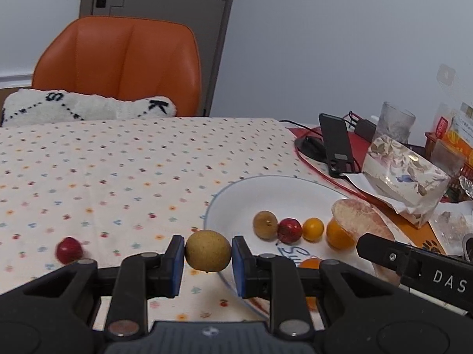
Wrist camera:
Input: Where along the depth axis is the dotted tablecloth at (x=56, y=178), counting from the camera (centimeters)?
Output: The camera is 31.2 centimeters from the dotted tablecloth at (x=56, y=178).
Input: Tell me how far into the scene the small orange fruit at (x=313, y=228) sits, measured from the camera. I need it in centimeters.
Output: 28.3 centimeters.
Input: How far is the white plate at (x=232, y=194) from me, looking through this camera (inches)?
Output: Around 11.4 inches.
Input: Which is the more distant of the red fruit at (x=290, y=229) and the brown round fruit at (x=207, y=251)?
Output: Looks like the red fruit.
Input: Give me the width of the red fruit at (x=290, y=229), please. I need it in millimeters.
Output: Best guess: 25 millimeters.
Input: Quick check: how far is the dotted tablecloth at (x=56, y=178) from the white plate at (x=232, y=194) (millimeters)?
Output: Roughly 206 millimeters.
